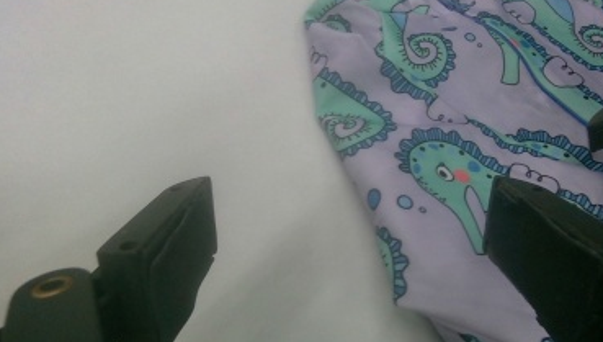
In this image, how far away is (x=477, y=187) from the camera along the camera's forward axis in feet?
0.529

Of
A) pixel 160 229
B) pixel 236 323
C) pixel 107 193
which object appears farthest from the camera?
pixel 107 193

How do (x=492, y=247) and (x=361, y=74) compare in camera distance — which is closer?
(x=492, y=247)

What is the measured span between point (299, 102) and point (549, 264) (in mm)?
141

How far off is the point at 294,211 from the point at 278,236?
0.013 meters

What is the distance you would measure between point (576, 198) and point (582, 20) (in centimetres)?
14.2

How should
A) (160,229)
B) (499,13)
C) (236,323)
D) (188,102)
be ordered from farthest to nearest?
1. (499,13)
2. (188,102)
3. (236,323)
4. (160,229)

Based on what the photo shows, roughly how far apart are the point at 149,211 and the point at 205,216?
0.016 m

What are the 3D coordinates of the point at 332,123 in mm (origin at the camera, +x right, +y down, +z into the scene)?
(15, -23, 174)

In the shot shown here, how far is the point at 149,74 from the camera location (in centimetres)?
19.4

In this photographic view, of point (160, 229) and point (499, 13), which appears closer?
point (160, 229)

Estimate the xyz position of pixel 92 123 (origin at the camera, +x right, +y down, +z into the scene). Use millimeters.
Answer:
(-102, -23, 176)

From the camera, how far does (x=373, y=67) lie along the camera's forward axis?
191mm

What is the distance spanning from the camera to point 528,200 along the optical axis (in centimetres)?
7.9

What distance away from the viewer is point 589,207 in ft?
0.531

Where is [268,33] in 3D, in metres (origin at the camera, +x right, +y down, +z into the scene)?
(-0.019, -0.083, 0.215)

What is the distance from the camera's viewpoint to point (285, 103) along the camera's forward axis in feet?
0.618

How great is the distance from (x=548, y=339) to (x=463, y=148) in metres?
0.087

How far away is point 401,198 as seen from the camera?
15.8cm

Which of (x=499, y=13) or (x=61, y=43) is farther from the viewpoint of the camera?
(x=499, y=13)

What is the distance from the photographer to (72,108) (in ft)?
0.591

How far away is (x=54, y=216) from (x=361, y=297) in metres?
0.133

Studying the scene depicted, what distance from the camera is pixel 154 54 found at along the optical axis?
0.661ft
